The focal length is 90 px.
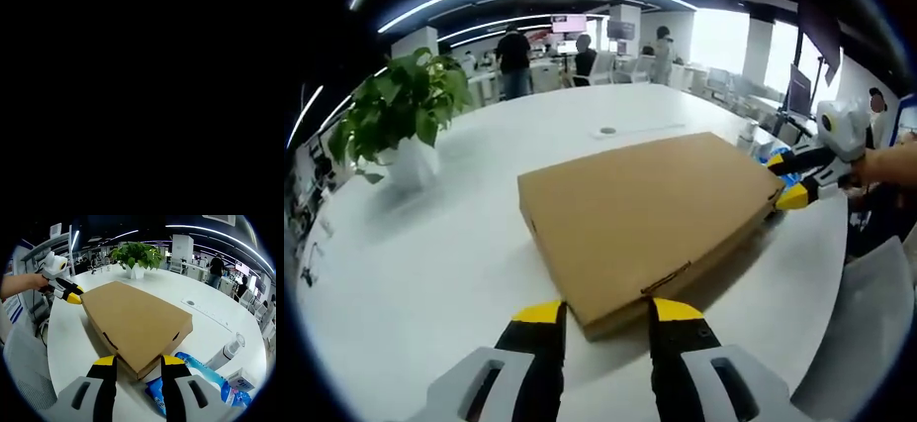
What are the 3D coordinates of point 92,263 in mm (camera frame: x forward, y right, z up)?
(4462, -2910, 3329)

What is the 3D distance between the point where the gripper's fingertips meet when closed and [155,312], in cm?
7.7

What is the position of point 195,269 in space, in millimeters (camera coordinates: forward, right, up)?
(2147, 1811, 1488)

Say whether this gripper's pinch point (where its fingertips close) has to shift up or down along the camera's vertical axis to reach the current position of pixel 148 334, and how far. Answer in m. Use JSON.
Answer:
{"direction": "up", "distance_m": 0.031}

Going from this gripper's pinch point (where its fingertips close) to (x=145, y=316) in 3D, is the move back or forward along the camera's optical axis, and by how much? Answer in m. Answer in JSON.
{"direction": "forward", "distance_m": 0.029}

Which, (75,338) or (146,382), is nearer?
(146,382)

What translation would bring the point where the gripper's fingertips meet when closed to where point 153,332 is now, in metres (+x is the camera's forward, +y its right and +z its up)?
(0.001, 0.010, 0.033)

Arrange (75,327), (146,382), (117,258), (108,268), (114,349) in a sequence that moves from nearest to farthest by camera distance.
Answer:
(114,349)
(146,382)
(75,327)
(117,258)
(108,268)

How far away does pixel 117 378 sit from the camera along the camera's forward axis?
0.499 feet

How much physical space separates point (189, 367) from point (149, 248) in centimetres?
67.0

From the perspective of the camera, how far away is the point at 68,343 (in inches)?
8.27

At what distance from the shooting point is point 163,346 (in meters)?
0.111

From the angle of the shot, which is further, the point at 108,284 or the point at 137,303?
the point at 108,284

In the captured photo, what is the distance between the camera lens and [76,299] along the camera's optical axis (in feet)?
0.708

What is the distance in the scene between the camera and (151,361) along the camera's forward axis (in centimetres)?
9.8

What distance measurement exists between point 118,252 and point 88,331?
576mm

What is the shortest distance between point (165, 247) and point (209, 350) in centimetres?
634.7

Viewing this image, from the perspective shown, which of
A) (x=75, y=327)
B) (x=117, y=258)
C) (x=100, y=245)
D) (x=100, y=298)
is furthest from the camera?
(x=100, y=245)

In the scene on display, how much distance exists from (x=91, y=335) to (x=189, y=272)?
3160 mm

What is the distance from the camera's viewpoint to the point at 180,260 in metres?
2.420

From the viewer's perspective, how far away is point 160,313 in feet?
0.526

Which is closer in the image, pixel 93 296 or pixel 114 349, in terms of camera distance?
pixel 114 349

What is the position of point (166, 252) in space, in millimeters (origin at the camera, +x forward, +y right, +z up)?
(4532, 1774, 4085)

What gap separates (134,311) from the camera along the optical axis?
0.169 meters

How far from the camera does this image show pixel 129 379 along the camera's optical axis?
15.1cm

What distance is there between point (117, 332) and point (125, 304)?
0.253 feet

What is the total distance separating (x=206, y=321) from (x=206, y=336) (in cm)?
8.4
